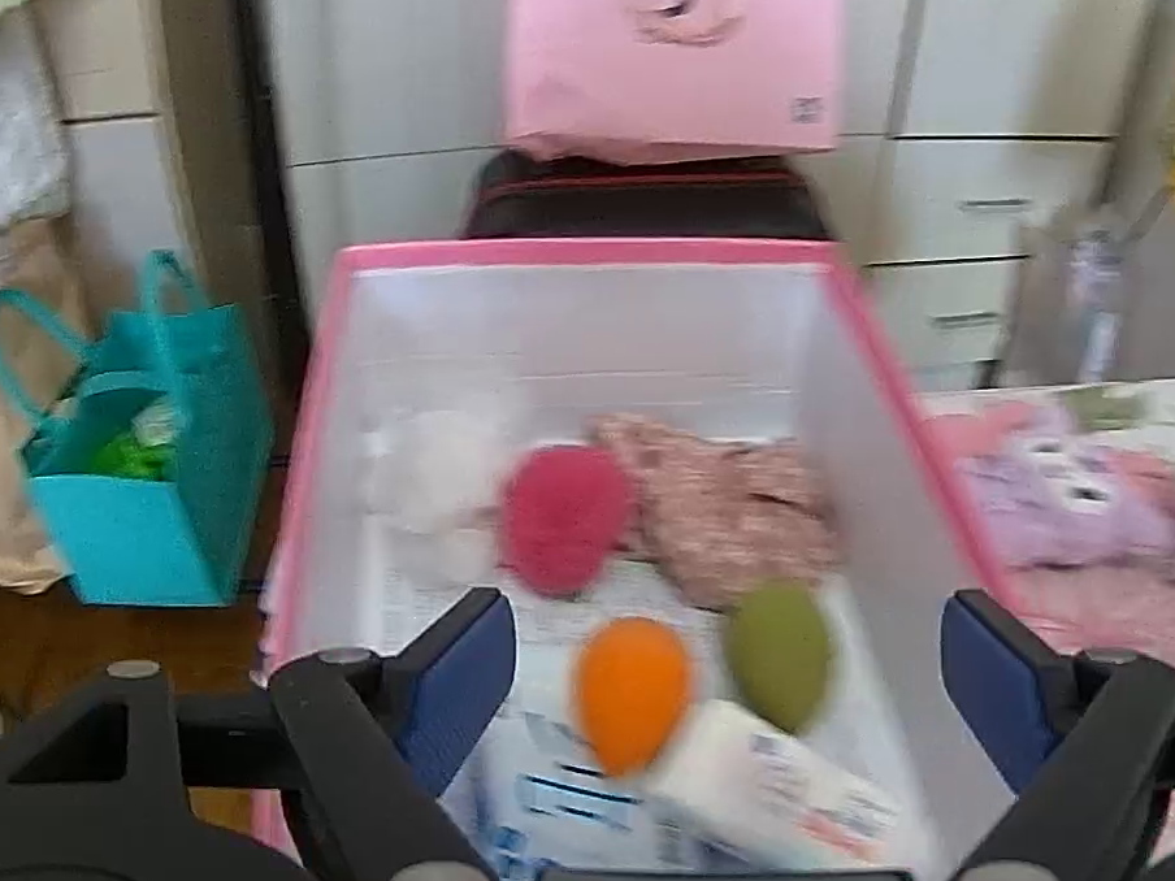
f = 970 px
Question: If a detector's box slid from the red puff onto the green sponge at pixel (x=777, y=654) by mistake, did it slide right or left?
Answer: right

Question: Dragging both straight at the camera, does the green sponge at pixel (x=777, y=654) reach it before the pink tote?
Answer: yes

Question: If a robot cleared objects in order of distance from the camera, farthest first, would the green sponge at pixel (x=777, y=654) be cleared before the pink tote?
Answer: no

